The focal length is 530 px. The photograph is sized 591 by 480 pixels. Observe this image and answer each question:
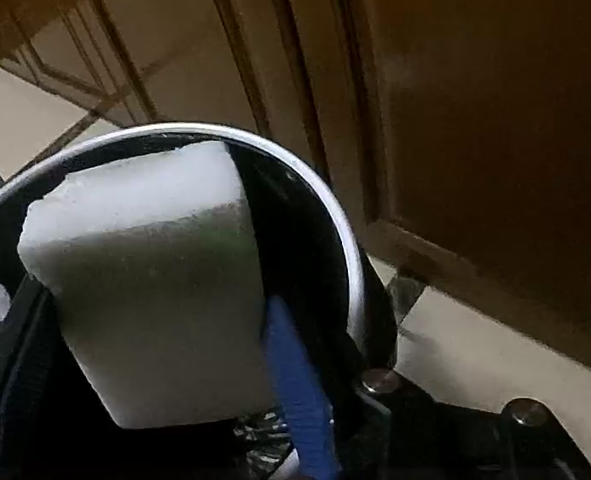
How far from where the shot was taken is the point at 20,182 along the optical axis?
0.237 meters

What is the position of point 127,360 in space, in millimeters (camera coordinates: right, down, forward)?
(-40, 30, 123)

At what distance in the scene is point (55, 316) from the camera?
10.6 cm

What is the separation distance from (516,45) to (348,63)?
180mm

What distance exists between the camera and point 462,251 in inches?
23.94

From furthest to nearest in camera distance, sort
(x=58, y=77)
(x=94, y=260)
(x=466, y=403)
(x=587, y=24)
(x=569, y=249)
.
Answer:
(x=58, y=77) → (x=466, y=403) → (x=569, y=249) → (x=587, y=24) → (x=94, y=260)

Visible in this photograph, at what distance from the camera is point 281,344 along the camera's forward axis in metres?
0.108

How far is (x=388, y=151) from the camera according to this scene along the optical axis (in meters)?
0.561

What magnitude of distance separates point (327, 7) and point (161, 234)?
0.409m

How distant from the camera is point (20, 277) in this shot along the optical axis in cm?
24.9

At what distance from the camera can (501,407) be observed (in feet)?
2.012

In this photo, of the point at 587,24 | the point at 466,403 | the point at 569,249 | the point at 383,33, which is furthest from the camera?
the point at 466,403

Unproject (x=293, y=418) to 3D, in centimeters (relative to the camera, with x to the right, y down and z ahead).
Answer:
(0.1, 3.4, 9.7)

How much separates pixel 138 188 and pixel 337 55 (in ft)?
1.399

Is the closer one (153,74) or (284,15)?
(284,15)

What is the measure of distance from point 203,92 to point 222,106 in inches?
1.49

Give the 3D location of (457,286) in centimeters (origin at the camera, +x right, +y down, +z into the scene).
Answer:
(21.5, 6.5, 67.0)

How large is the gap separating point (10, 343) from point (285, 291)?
58 millimetres

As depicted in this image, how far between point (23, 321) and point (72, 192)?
0.112ft

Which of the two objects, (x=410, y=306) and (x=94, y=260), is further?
(x=410, y=306)

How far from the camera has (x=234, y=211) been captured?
10.3 cm

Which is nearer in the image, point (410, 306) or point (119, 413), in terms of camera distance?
point (119, 413)

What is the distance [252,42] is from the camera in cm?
54.5
